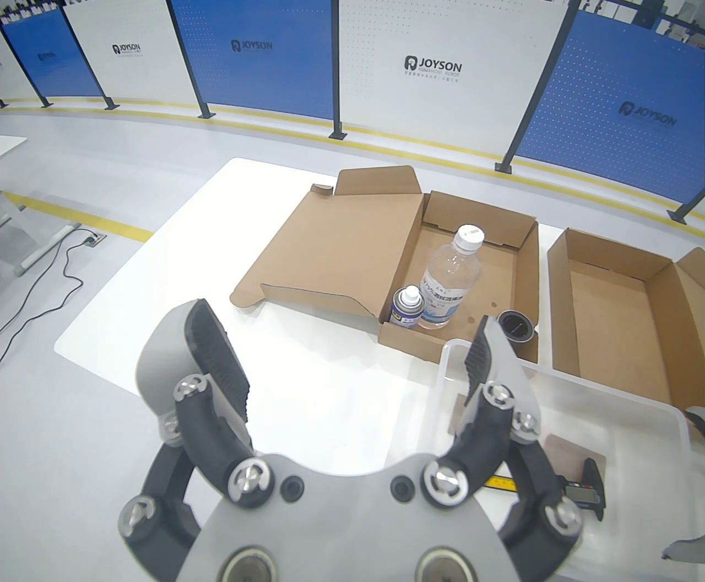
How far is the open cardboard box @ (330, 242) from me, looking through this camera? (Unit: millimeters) Estimated at 496 mm.
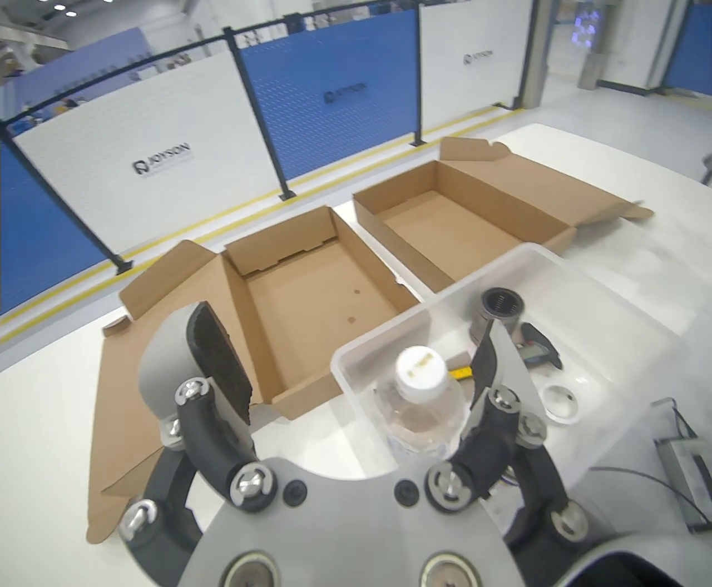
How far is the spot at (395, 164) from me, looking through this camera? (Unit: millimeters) Estimated at 2397 mm.
